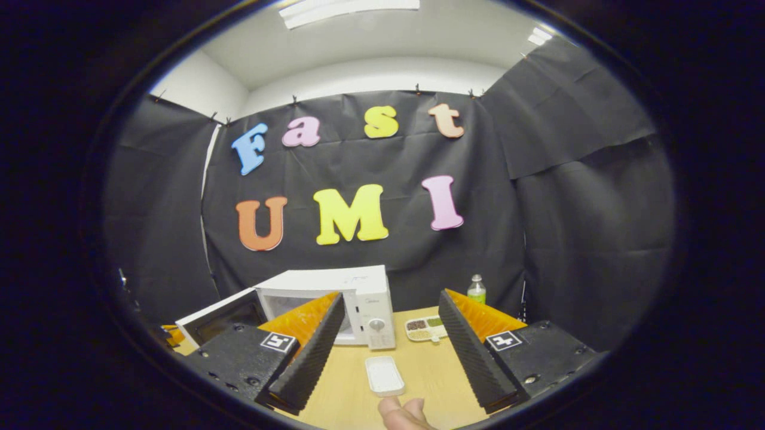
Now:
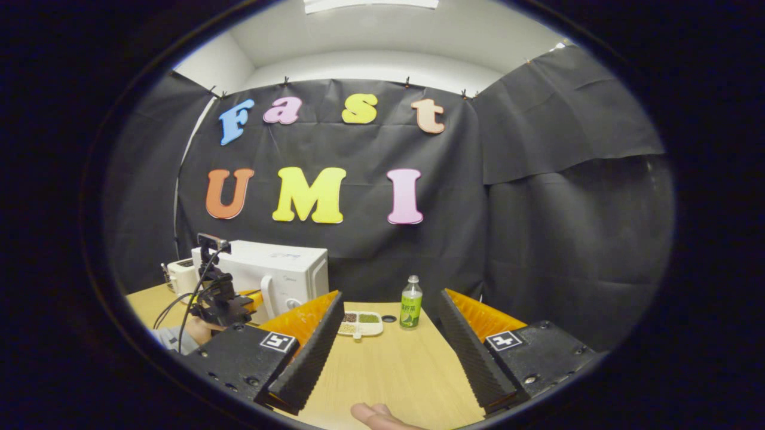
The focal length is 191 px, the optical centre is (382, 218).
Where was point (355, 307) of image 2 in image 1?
[420, 313]
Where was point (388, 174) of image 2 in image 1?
[423, 184]
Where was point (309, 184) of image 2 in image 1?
[348, 204]
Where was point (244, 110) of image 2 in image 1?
[258, 135]
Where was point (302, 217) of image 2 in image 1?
[348, 238]
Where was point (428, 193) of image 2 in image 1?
[463, 196]
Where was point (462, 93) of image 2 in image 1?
[470, 93]
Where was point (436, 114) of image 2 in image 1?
[453, 118]
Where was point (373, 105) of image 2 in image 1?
[392, 117]
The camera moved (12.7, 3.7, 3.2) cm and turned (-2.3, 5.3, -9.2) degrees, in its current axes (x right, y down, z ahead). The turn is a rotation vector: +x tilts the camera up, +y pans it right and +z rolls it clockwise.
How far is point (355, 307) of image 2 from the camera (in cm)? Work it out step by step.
In image 1: (420, 313)
Lens distortion: too large to triangulate
Estimated depth ~ 68.3 cm
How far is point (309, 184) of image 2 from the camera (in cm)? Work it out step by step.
In image 1: (348, 204)
Lens distortion: too large to triangulate
Estimated depth ~ 86.9 cm
